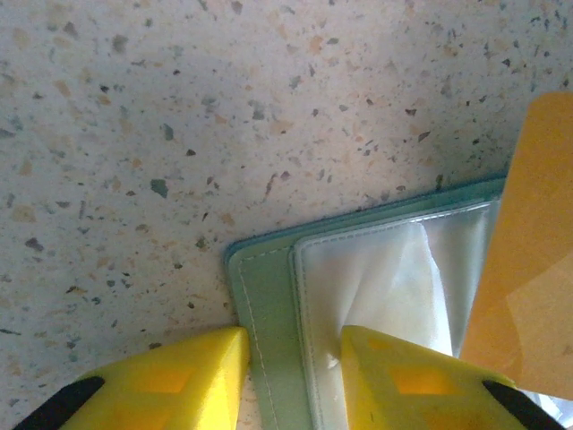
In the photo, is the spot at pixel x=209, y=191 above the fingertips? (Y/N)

Y.

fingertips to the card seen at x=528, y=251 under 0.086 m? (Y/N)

Y

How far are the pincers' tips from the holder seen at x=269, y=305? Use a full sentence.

From the fingertips, the distance to the holder seen at x=269, y=305 comes to 1.2 cm.

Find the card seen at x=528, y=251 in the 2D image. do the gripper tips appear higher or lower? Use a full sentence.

In the 2D image, the gripper tips appear lower than the card seen at x=528, y=251.

